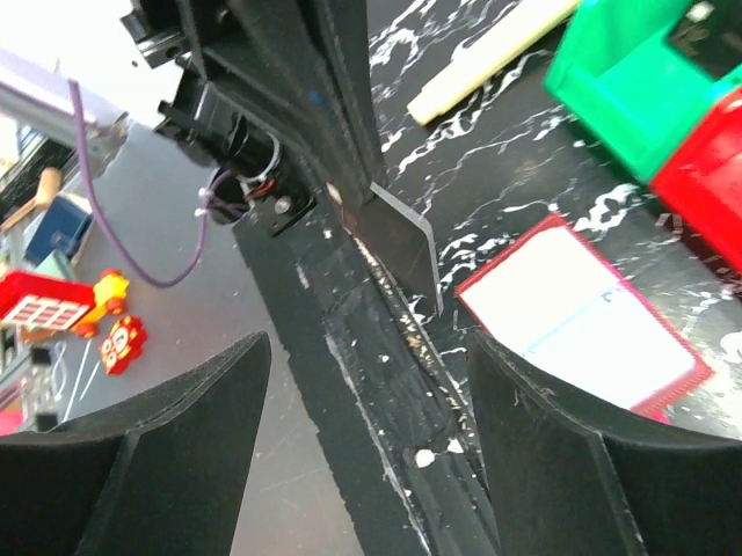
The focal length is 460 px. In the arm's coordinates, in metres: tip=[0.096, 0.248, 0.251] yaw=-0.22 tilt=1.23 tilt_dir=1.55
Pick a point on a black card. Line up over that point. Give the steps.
Black card: pixel (707, 35)
Going straight down, the gripper lands at: (520, 391)
Offset right in the picture ≈ 0.164 m
Offset up in the picture ≈ 0.248 m
Picture right, in the arm's axes = (cos(yaw), sin(yaw)) = (cos(-0.22), sin(-0.22)) = (0.976, -0.218)
Picture up, in the arm's axes = (-sin(yaw), cos(yaw)) = (0.218, 0.976)
Move = offset right × picture right + offset up × picture up = 0.164 × (0.976, -0.218) + 0.248 × (0.218, 0.976) = (0.214, 0.206) m
New position = tip + move = (0.096, 0.248) + (0.214, 0.206) = (0.310, 0.454) m
Length of the move = √(0.214² + 0.206²) = 0.297 m
Lined up to begin with (within 0.02 m)? 0.297 ≥ 0.02, so no
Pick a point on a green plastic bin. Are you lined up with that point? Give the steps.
Green plastic bin: pixel (634, 92)
Going straight down, the gripper lands at: (520, 391)
Offset right in the picture ≈ 0.114 m
Offset up in the picture ≈ 0.227 m
Picture right, in the arm's axes = (cos(yaw), sin(yaw)) = (cos(-0.22), sin(-0.22)) = (0.976, -0.218)
Picture up, in the arm's axes = (-sin(yaw), cos(yaw)) = (0.218, 0.976)
Move = offset right × picture right + offset up × picture up = 0.114 × (0.976, -0.218) + 0.227 × (0.218, 0.976) = (0.161, 0.197) m
New position = tip + move = (0.096, 0.248) + (0.161, 0.197) = (0.257, 0.445) m
Length of the move = √(0.161² + 0.197²) = 0.254 m
Lined up (within 0.02 m)? 0.254 ≥ 0.02, so no
